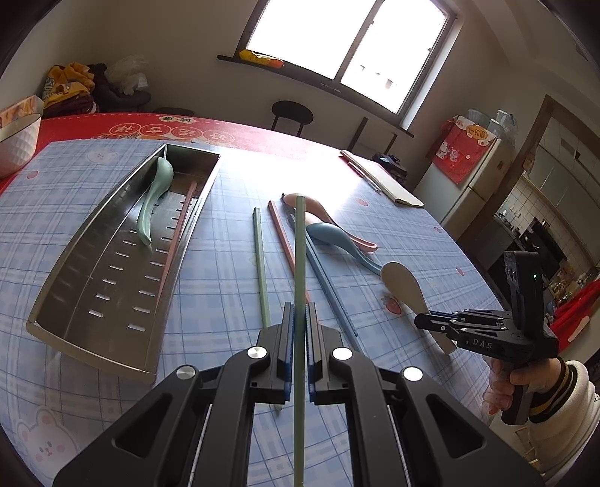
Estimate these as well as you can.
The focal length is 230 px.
(1) Need depth of the surface at x=431, y=161 from the camera. Answer in centimetres. Roughly is fine. Reply in plain English.
Solution: That's 170 centimetres.
(2) Tell me the distance from the camera to the surface at x=480, y=254. Answer in centimetres. Roughly is fine. Reply in plain English.
Solution: I'd say 265 centimetres.
(3) camera to the surface at x=403, y=106 distance pls
Answer in centimetres. Roughly is fine. Reply in plain English.
Solution: Close to 151 centimetres.
(4) The surface at x=116, y=162 is how far from the camera? Answer in centimetres. Roughly is fine. Reply in plain English.
Solution: Somewhere near 25 centimetres.
(5) Camera-to-surface at x=281, y=265 range? Answer in centimetres. Roughly is fine. Reply in plain English.
Solution: Around 24 centimetres.
(6) How far into the scene is the surface at x=249, y=196, counting from the camera? Answer in centimetres. Roughly is fine. Reply in plain English.
Solution: The depth is 31 centimetres.
(7) Please tell me the depth of the surface at x=309, y=339 as seen from the camera. Answer in centimetres. Roughly is fine. Reply in plain English.
Solution: That's 9 centimetres.
(8) How far is the surface at x=116, y=162 to the surface at x=309, y=339? Answer in centimetres. Roughly is fine. Reply in plain English.
Solution: It comes to 36 centimetres.
